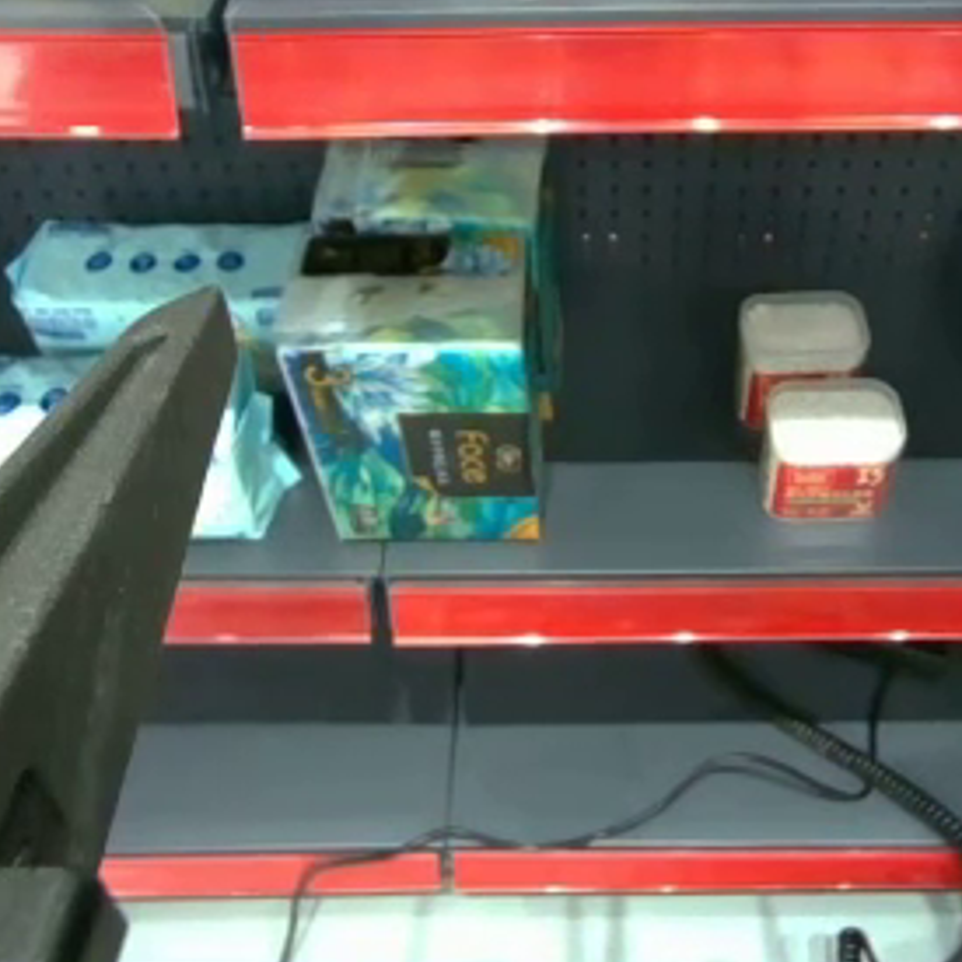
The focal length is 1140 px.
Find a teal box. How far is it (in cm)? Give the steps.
Position in the image: (397, 344)
Edges: (295, 407), (529, 407)
Apparent span = 529 − 295 = 234 px
True span ≈ 12.8 cm
Depth = focal length × true span / apparent span = 1140 × 12.8 / 234 = 62.4 cm
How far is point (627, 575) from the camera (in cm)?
70.5
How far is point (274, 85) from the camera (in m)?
0.429
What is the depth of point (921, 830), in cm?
96.5
